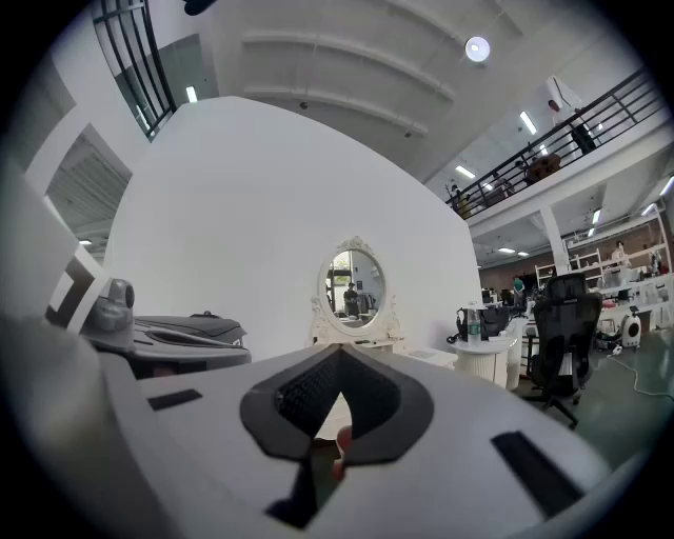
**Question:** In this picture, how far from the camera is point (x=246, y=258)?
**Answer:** 34.2 in.

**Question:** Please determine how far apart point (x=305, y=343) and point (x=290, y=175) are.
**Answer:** 46.0 in.

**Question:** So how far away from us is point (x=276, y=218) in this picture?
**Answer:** 38.3 in.

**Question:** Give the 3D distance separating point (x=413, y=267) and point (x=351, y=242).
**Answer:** 22.4 in.

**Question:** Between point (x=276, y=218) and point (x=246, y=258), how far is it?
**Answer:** 12.5 in.

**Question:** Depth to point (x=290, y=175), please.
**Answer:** 41.9 in.

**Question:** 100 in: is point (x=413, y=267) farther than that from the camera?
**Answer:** No.

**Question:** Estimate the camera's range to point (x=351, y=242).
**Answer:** 43.3 in.

